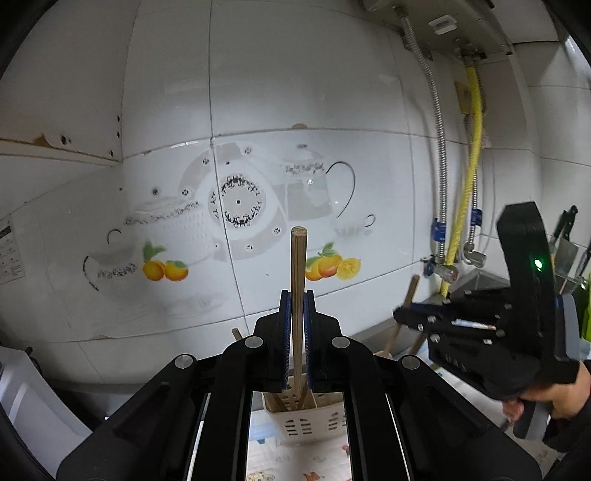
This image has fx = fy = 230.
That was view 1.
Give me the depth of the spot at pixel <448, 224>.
17.0 inches
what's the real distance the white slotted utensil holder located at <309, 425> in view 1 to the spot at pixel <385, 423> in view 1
11.8 inches
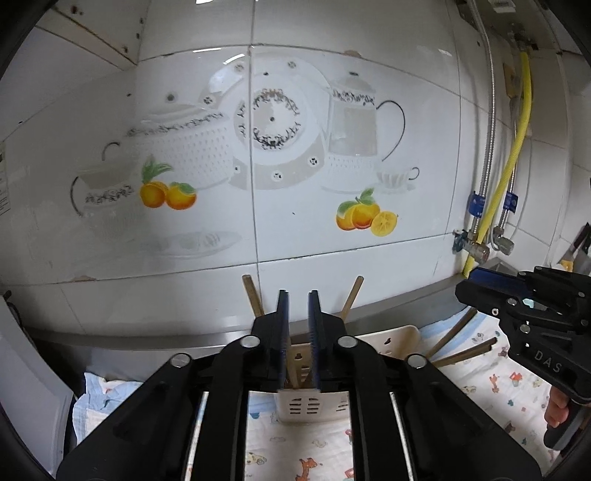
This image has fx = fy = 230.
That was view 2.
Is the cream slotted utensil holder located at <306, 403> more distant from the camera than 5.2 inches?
yes
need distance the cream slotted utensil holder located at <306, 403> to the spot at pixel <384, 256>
9.3 inches
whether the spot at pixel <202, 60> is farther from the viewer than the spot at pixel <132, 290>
no
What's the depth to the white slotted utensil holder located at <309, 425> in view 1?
9.7 inches
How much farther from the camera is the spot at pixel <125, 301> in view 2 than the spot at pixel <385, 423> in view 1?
7.8 inches
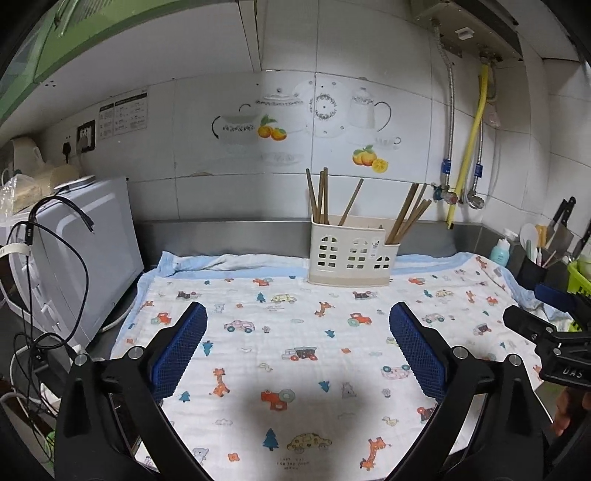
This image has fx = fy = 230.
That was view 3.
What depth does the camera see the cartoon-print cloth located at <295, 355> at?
12.6 inches
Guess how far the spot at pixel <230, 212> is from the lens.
21.2 inches
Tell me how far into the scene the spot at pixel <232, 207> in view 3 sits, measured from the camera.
21.0 inches
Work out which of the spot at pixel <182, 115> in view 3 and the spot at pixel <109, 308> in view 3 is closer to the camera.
the spot at pixel <109, 308> in view 3
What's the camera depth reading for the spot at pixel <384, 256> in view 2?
13.0 inches
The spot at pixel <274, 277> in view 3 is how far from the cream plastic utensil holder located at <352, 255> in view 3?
7.2 inches
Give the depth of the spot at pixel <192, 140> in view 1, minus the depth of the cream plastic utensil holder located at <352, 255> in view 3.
-8.7 inches
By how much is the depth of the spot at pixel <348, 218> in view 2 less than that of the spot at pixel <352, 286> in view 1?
3.6 inches
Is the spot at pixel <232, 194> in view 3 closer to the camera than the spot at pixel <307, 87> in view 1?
no
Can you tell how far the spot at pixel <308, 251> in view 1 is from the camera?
13.0 inches
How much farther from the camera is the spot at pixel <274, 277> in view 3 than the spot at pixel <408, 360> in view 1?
17.8 inches
